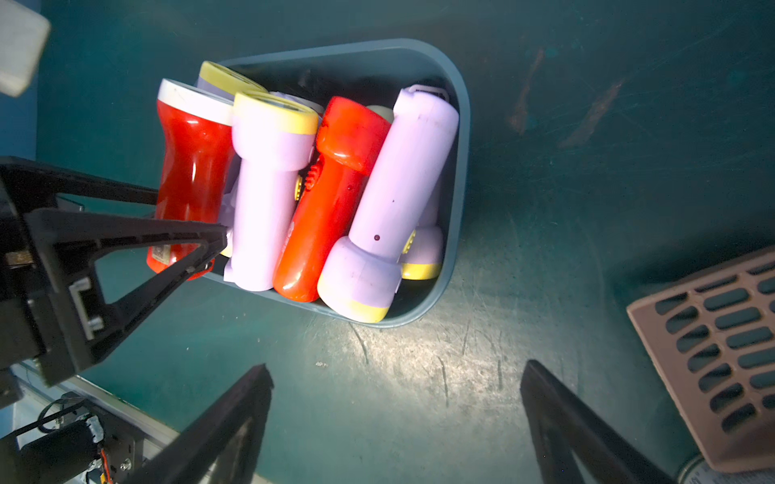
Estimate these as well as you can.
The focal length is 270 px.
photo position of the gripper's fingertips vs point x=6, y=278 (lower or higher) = lower
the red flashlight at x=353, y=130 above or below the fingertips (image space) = above
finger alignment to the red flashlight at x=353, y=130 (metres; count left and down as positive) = [0.026, -0.066]
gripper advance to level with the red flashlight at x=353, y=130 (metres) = 0.115
